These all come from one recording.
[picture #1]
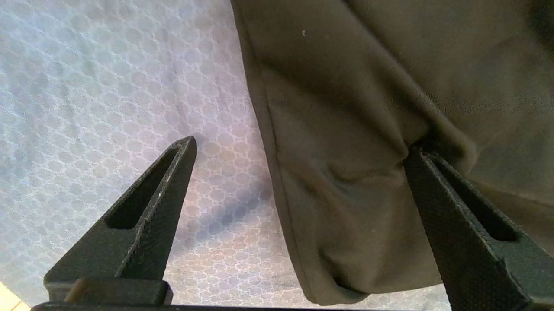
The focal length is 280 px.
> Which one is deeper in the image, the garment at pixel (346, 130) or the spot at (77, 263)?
garment at pixel (346, 130)
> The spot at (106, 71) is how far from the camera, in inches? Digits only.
4.9
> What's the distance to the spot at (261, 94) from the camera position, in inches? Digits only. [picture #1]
4.8
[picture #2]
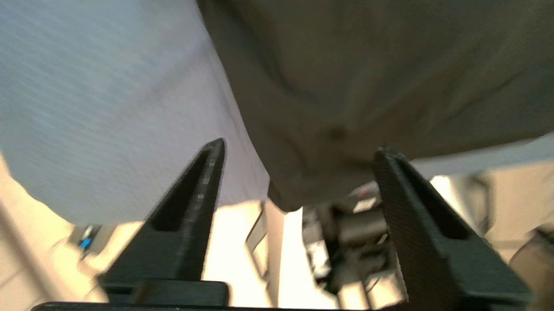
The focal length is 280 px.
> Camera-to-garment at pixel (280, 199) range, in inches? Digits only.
9.6
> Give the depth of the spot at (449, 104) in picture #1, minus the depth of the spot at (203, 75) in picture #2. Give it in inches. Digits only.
-3.0
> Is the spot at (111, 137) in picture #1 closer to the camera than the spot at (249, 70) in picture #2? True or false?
True.
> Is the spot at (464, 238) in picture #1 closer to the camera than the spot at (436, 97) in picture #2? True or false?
True.
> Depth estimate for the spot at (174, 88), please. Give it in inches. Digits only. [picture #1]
4.9
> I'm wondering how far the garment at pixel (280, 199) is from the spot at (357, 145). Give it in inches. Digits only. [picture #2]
3.1
